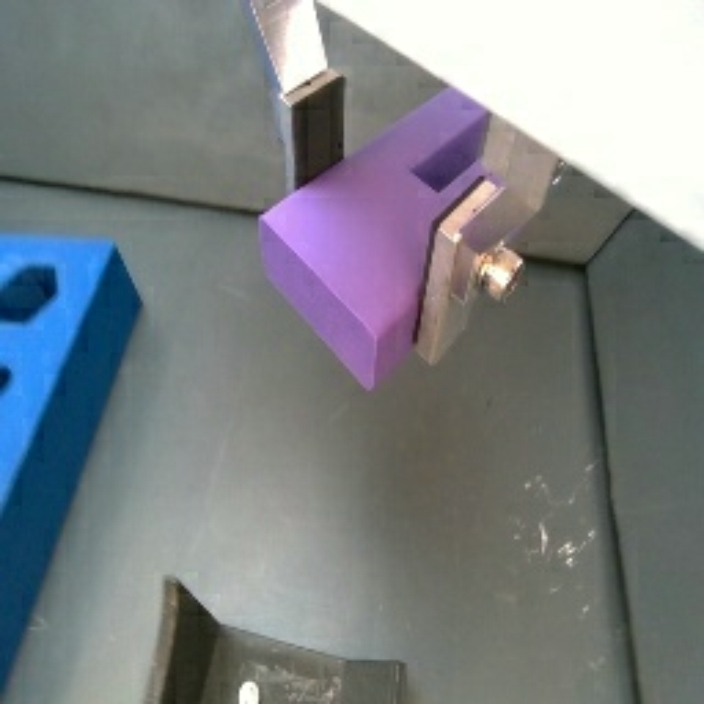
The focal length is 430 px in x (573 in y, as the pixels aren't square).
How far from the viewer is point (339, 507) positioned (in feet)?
0.89

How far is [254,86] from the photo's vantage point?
368 millimetres

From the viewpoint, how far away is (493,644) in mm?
234

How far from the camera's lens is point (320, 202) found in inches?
5.95

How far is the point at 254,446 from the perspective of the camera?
11.43 inches

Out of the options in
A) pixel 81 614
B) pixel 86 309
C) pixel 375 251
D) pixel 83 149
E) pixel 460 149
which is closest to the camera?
pixel 375 251

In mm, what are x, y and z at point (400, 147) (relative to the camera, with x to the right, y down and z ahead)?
(23, -62, 172)

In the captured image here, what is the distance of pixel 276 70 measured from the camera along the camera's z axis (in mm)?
137

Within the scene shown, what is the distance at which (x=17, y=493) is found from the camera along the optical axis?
0.23m

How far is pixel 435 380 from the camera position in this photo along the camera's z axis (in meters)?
0.31

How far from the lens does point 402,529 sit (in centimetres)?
26.3

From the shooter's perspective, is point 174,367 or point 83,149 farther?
point 83,149

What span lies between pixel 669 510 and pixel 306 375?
22.8cm

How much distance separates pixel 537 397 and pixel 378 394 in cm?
11.2

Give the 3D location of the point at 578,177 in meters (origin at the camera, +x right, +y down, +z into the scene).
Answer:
(0.184, -0.104, 0.334)

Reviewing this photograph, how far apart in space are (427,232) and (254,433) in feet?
0.62

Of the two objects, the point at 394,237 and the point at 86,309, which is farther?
the point at 86,309

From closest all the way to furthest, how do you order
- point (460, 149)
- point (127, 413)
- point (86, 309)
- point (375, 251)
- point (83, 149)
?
point (375, 251) < point (460, 149) < point (86, 309) < point (127, 413) < point (83, 149)

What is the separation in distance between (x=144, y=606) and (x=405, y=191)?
8.86 inches

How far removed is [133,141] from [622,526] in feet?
1.47

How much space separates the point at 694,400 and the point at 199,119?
0.40 meters

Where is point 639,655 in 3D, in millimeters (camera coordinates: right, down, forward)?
(153, 117, 221)

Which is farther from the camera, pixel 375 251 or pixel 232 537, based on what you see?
pixel 232 537
